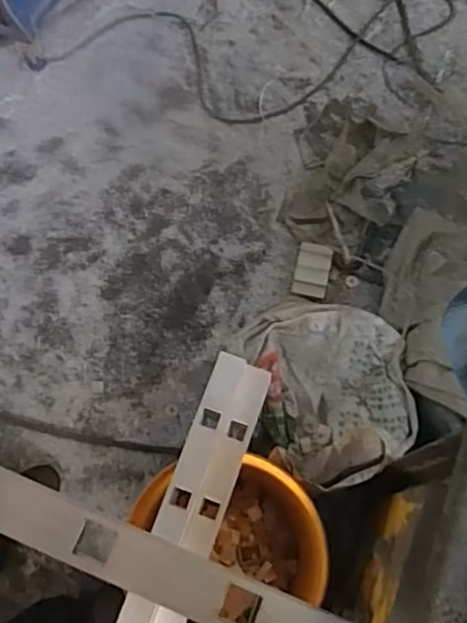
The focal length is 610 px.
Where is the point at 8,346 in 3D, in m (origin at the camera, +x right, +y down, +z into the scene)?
(-0.490, 0.077, 1.309)

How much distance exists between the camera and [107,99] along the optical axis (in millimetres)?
1526

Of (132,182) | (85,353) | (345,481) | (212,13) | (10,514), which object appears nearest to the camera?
(10,514)

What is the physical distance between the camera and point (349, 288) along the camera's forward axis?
4.463 ft

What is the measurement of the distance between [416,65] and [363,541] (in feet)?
3.621

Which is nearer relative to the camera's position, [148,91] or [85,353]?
[85,353]

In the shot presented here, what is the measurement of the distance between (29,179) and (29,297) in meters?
0.305

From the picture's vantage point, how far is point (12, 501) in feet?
1.464

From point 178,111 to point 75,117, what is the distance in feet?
0.835

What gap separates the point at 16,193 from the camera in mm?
1432

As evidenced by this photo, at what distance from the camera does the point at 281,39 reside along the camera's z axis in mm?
1550

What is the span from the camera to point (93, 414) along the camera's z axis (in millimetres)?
1263

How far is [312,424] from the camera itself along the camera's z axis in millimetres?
1040

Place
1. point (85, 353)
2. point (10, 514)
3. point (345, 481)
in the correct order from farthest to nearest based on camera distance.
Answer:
point (85, 353) → point (345, 481) → point (10, 514)

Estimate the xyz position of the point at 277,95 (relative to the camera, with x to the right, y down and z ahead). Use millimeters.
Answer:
(107, -527, 1513)

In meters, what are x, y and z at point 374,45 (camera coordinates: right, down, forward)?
(0.348, -0.657, 1.546)

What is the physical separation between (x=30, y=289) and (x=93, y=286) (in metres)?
0.138

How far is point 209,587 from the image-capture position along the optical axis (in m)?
0.437

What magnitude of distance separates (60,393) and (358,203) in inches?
30.26

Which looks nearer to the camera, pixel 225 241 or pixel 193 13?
pixel 225 241

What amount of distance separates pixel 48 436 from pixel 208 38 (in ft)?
3.448

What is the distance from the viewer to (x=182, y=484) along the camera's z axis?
32.08 inches

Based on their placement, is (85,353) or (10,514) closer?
(10,514)
